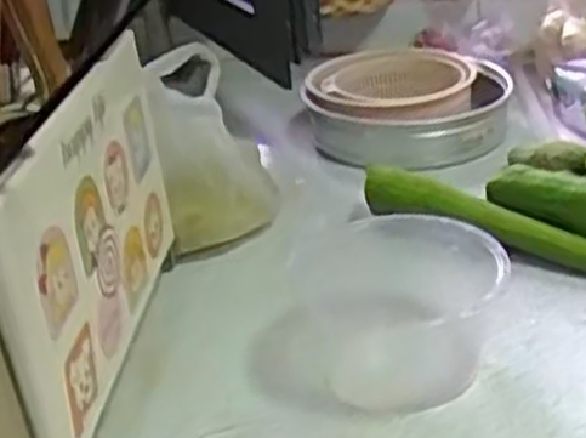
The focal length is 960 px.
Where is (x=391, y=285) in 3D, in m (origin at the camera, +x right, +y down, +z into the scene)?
(0.088, 0.059, 0.847)

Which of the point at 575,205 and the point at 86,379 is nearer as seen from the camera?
the point at 86,379

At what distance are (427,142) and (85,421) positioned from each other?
57.5 centimetres

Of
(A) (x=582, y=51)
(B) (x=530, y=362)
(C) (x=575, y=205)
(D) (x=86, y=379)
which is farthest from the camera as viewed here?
(A) (x=582, y=51)

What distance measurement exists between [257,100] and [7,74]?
0.70 metres

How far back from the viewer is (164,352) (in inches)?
32.90

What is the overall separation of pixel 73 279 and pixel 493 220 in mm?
414

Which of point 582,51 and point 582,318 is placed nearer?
point 582,318

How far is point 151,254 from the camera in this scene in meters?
0.83

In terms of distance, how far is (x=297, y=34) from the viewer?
3.516 ft

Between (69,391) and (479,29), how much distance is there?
0.83 metres

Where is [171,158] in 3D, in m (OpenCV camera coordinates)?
(-0.106, -0.054, 0.869)

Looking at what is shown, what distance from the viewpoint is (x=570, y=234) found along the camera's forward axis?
0.86m

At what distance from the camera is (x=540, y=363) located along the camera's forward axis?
742 millimetres

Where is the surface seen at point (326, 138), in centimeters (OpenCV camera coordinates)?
(4.0, -9.2, 111.0)

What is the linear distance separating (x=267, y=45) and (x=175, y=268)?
0.28 m

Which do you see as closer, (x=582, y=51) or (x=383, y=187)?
(x=383, y=187)

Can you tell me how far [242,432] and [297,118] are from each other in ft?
2.00

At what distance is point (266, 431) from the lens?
709 millimetres

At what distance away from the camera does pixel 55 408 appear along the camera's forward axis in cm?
62.9

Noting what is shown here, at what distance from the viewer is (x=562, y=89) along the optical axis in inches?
45.79

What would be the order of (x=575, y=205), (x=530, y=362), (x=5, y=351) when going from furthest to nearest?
1. (x=575, y=205)
2. (x=530, y=362)
3. (x=5, y=351)

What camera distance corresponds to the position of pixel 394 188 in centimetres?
94.6
